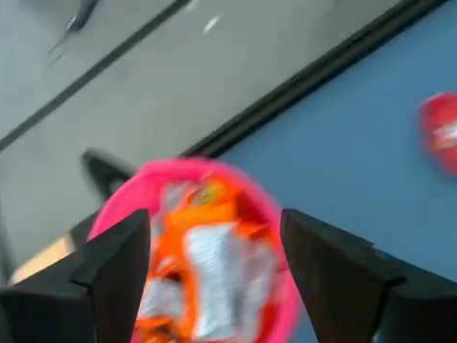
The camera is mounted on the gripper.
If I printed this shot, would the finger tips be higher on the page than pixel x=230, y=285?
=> yes
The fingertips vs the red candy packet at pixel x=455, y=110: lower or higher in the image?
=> lower
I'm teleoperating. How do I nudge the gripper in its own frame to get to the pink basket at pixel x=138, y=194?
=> left by 1.9 inches, down by 1.6 inches, forward by 4.7 inches
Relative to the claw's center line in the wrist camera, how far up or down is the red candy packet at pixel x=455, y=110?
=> up by 0.7 inches
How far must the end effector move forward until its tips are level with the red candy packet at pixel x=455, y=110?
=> 6.4 inches
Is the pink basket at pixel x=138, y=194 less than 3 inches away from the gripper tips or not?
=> no
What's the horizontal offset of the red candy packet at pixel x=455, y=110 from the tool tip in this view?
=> right by 8.4 inches
